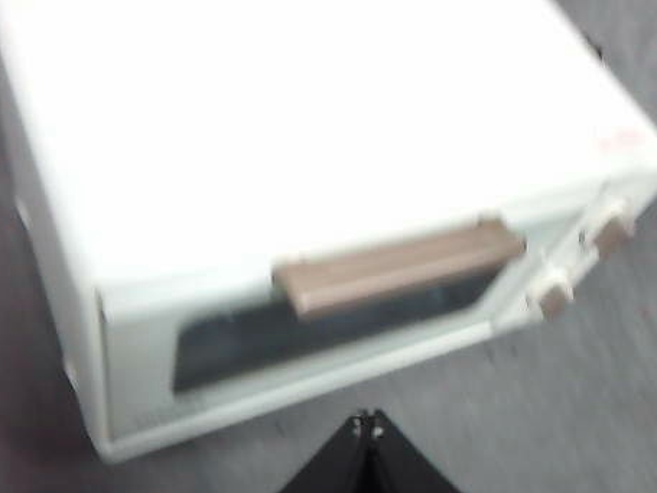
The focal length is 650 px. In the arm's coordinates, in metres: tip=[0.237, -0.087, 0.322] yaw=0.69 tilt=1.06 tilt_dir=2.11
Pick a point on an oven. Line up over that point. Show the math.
Oven: pixel (329, 169)
Going straight down, the gripper lands: below the picture
Error right in the picture ≈ 0.007 m
Error up in the picture ≈ 0.198 m
Picture right, in the arm's axes = (cos(yaw), sin(yaw)) = (cos(0.69), sin(0.69)) = (0.771, 0.637)
Picture up, in the arm's axes = (-sin(yaw), cos(yaw)) = (-0.637, 0.771)
Move = error right × picture right + error up × picture up = 0.007 × (0.771, 0.637) + 0.198 × (-0.637, 0.771) = (-0.121, 0.157) m
Target = tip + move = (0.237, -0.087) + (-0.121, 0.157) = (0.116, 0.070) m
Distance to move = √((-0.121)² + 0.157²) = 0.198 m
Lined up before the move (within 0.02 m)? 0.198 ≥ 0.02, so no
